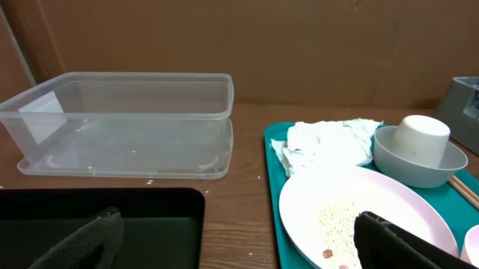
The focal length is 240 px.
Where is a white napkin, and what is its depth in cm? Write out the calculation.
Location: (325, 143)
Edges: (275, 151), (371, 137)
Size in pixels = √((371 - 275)² + (151 - 137)²) = 97 px
True size ≈ 15.8 cm
Distance from the camera = focal length · true size / size in pixels = 240 · 15.8 / 97 = 39.1 cm
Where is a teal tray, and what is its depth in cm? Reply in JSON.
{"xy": [459, 214], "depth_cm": 31.2}
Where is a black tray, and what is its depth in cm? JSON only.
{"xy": [43, 214], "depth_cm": 28.5}
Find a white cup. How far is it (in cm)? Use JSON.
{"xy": [421, 135], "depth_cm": 32.7}
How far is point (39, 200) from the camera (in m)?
0.276
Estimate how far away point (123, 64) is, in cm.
58.0
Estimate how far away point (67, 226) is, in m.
0.280
